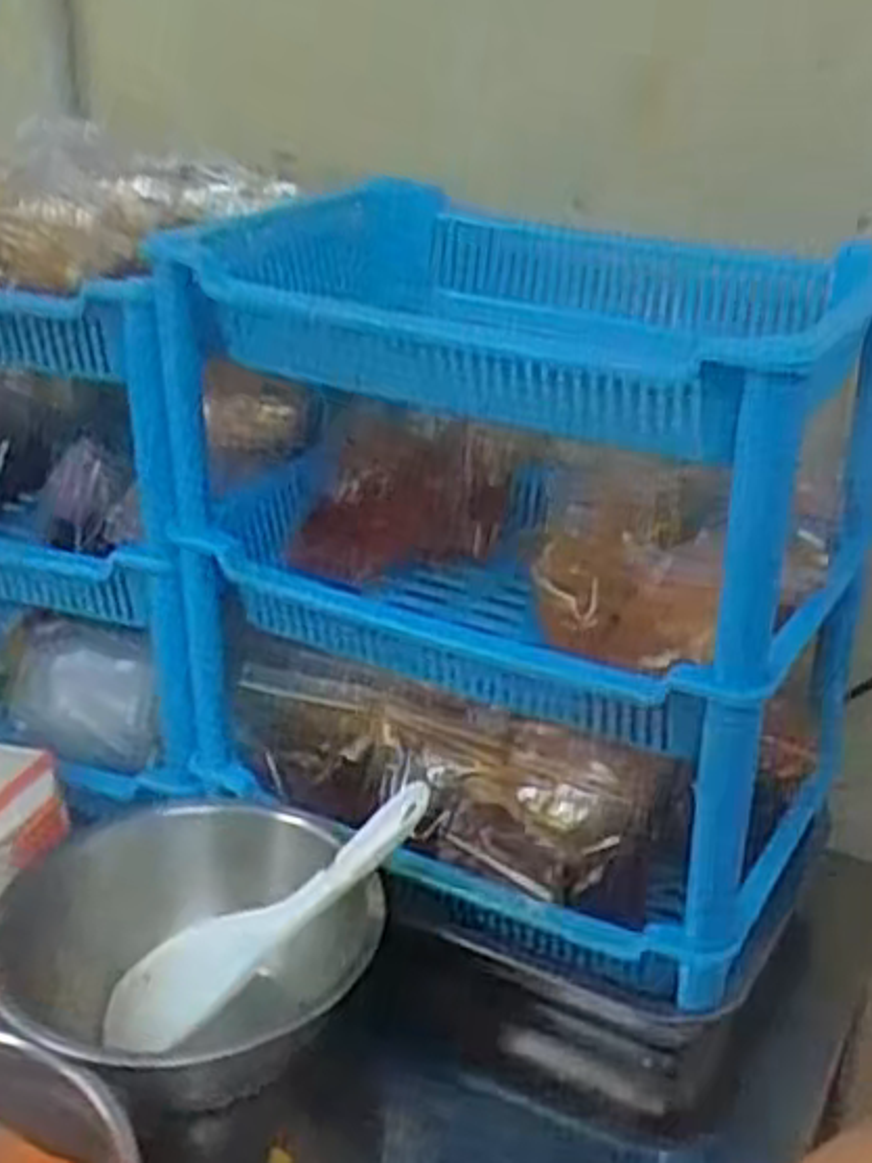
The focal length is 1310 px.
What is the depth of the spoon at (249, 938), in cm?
62.0
